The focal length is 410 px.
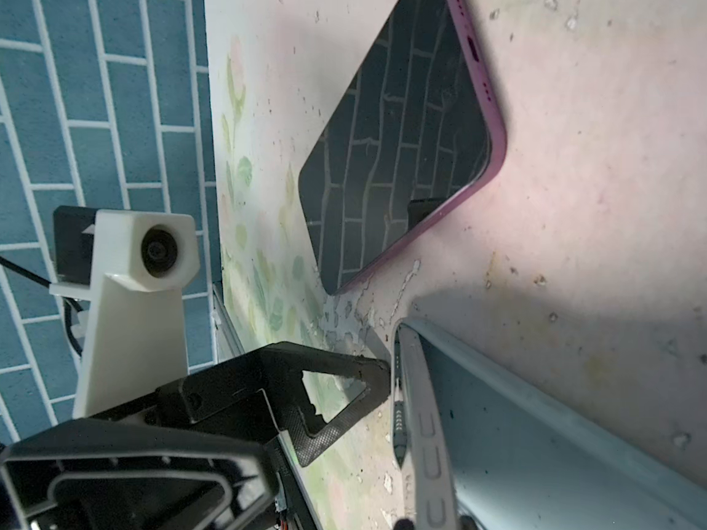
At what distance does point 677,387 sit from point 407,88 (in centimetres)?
12.3

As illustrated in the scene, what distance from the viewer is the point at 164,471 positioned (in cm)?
13.5

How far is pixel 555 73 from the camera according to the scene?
0.11 m

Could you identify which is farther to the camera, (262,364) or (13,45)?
(13,45)

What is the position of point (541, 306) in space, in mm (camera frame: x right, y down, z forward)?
(58, 12, 119)

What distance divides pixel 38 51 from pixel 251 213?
0.25 metres

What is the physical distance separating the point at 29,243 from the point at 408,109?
1.749ft

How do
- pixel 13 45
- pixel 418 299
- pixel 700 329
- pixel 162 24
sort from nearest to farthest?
pixel 700 329 → pixel 418 299 → pixel 13 45 → pixel 162 24

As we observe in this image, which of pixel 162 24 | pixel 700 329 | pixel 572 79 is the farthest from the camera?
pixel 162 24

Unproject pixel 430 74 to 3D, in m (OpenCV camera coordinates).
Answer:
(0.027, -0.059, 0.141)

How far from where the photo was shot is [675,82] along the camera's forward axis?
3.19 inches

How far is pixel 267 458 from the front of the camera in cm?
13.1

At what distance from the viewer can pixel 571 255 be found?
0.353 feet

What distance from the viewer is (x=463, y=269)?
15.0cm

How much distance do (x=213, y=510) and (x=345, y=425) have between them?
0.09 m

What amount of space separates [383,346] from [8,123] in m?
0.47

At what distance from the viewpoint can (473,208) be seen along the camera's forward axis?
0.465ft

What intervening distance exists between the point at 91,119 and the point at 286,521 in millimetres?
439

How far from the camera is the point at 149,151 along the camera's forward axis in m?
0.55

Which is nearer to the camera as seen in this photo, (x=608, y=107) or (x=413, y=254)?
(x=608, y=107)

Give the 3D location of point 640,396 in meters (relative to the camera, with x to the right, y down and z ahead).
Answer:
(0.073, 0.031, 0.092)

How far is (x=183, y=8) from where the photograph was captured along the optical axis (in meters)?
0.50
